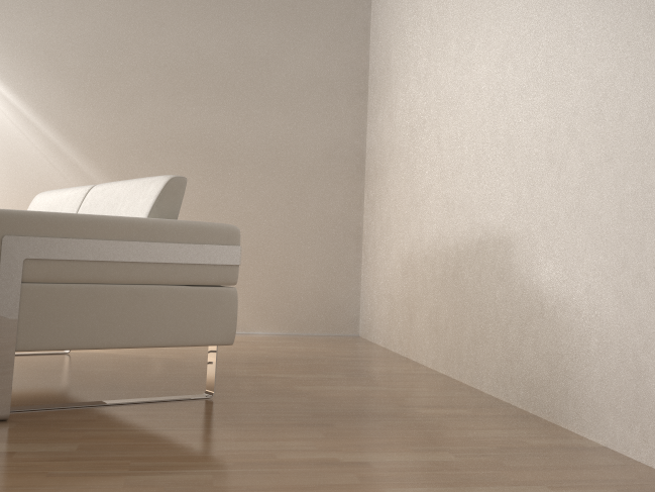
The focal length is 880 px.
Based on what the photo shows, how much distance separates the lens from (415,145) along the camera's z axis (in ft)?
14.8

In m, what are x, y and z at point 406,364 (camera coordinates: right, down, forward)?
(0.37, 0.55, 4.23)

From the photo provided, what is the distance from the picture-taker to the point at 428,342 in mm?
4149

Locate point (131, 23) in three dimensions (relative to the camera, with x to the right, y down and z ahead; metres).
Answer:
(-1.23, -1.40, 5.51)

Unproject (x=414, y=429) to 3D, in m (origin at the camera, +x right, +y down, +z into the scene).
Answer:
(0.25, 0.52, 2.58)

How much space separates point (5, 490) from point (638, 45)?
1.81 meters

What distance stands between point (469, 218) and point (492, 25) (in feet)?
2.58

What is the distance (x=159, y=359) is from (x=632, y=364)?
2414 mm

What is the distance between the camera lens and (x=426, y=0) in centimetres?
438

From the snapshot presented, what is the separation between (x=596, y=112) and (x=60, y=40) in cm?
392

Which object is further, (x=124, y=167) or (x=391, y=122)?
(x=124, y=167)

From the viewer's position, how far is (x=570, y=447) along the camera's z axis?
2399 mm

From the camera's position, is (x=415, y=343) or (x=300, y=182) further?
(x=300, y=182)

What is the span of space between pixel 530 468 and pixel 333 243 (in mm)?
3636

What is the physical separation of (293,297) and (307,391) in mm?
2408

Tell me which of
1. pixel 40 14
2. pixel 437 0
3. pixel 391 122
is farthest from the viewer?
pixel 40 14

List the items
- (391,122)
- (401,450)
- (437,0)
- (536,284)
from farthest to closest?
(391,122) → (437,0) → (536,284) → (401,450)

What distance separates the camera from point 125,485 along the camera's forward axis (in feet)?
6.20

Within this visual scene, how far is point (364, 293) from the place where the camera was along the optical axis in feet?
18.4

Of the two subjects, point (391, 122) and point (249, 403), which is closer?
point (249, 403)

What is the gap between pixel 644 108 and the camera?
2.22m

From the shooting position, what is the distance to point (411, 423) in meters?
2.68

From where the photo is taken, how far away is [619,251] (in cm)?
235
